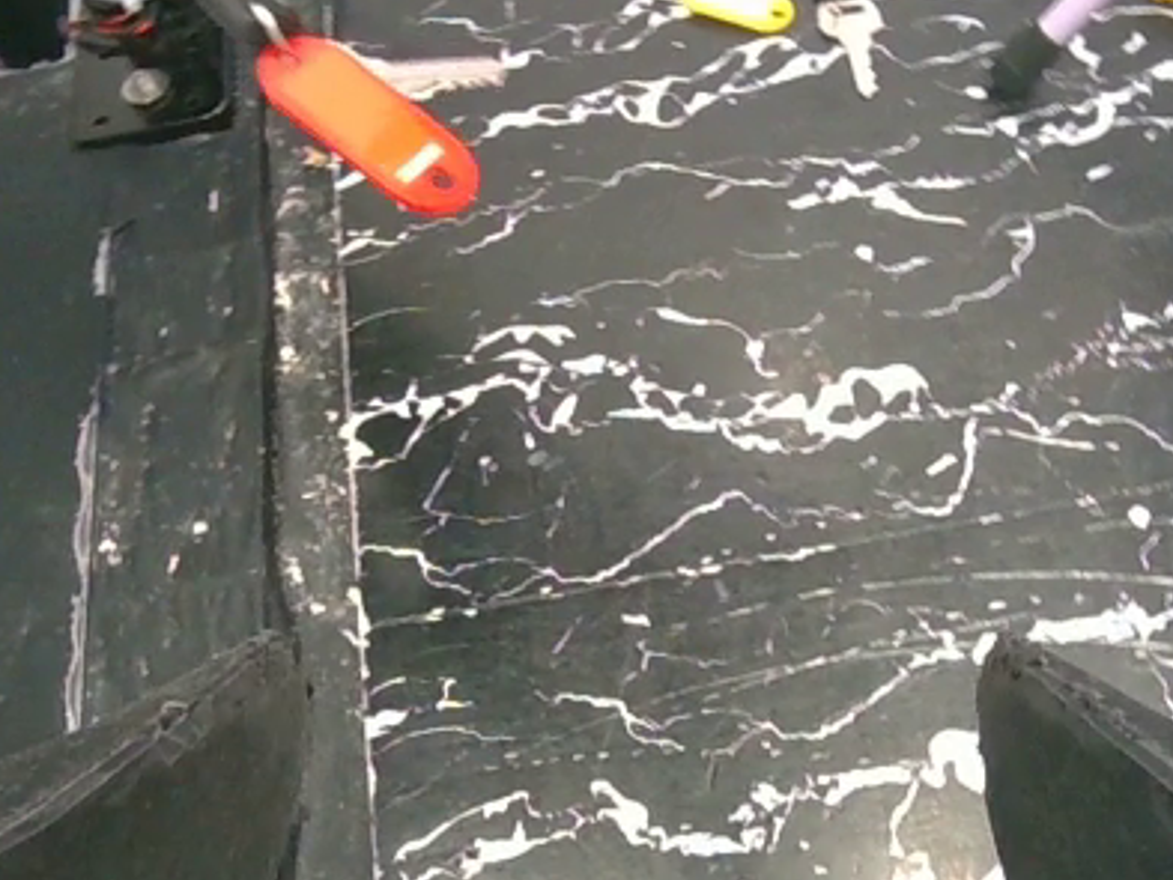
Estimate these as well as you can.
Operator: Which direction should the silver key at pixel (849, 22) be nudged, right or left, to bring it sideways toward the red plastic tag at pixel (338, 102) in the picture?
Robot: Left.
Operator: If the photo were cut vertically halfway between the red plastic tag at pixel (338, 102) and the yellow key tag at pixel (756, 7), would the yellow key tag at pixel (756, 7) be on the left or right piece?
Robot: Right.
